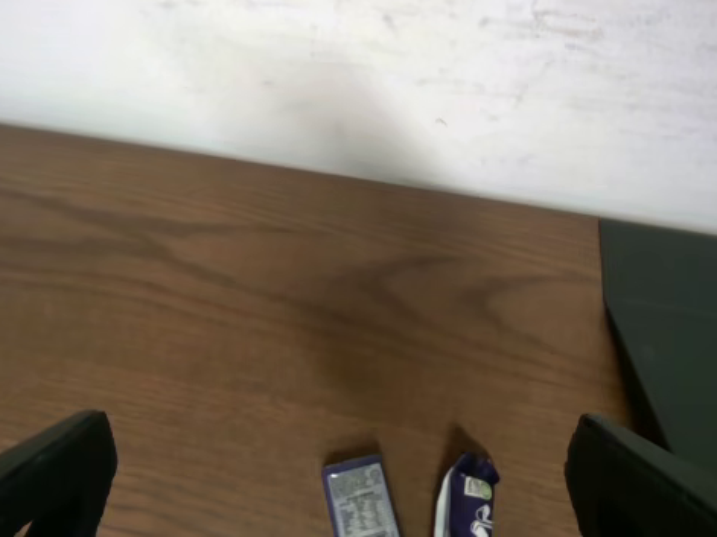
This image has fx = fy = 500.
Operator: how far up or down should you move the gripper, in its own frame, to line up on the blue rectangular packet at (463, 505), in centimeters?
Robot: down: 19.3 centimeters
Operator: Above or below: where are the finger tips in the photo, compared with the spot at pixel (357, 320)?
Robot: below
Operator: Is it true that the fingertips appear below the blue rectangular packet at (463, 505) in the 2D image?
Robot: no
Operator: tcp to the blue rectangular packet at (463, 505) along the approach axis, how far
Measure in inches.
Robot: 5.3 inches
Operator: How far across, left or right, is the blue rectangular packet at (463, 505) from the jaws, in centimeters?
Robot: right: 7.8 centimeters
